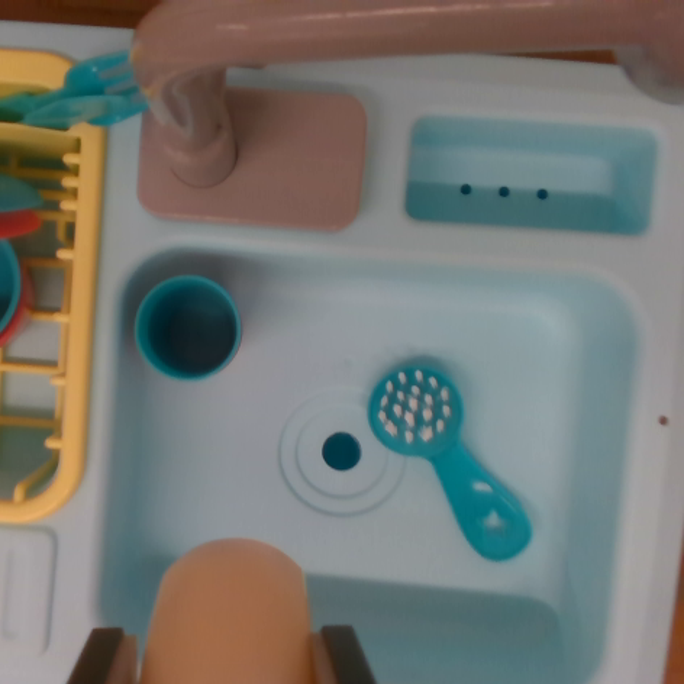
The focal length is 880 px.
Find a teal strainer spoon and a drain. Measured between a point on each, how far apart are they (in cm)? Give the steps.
Teal strainer spoon: pixel (445, 449), depth ≈ 38.5 cm
Drain: pixel (342, 451), depth ≈ 41.2 cm
Gap across the image ≈ 4.1 cm
Depth gap = 41.2 - 38.5 = 2.7 cm
Distance = √(gap across the image² + depth gap²) = √(4.1² + 2.7²) = 4.9 cm
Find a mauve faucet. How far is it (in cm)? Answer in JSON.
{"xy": [192, 131], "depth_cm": 26.2}
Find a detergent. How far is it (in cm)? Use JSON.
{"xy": [232, 609], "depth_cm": 14.3}
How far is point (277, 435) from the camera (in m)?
0.412
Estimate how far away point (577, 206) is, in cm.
38.0
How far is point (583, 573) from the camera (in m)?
0.380
